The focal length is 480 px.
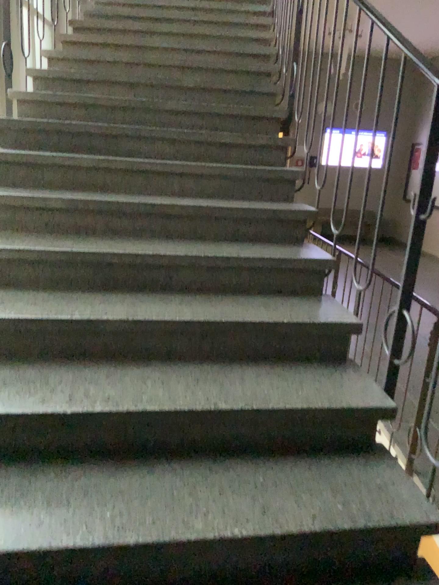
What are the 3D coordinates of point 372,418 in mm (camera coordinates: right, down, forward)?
(463, 397, 1455)

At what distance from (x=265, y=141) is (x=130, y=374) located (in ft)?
5.66

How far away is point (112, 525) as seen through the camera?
1.14m

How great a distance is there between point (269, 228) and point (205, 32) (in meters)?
2.37

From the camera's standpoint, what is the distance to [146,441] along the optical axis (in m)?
1.40

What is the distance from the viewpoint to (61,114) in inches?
110

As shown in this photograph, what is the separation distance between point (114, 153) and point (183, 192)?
1.42ft

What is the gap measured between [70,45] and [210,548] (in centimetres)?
369

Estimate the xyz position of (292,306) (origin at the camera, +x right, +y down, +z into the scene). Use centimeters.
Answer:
(28, 8, 183)

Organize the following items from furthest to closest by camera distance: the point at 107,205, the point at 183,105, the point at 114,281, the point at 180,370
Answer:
the point at 183,105, the point at 107,205, the point at 114,281, the point at 180,370

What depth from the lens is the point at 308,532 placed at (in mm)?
1185

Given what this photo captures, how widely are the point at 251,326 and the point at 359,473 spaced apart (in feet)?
1.81

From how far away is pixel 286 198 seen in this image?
243cm

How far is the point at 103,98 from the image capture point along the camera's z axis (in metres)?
3.00

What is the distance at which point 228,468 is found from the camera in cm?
137

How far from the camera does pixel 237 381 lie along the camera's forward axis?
1.55 metres

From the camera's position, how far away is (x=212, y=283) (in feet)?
6.30

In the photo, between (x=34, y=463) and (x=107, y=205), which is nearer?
(x=34, y=463)

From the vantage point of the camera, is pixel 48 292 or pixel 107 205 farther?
pixel 107 205

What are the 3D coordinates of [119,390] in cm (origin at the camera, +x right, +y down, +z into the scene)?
(-29, 31, 143)

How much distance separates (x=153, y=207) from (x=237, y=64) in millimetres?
1862

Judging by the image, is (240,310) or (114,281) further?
(114,281)

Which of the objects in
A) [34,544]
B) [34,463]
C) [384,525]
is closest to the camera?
[34,544]
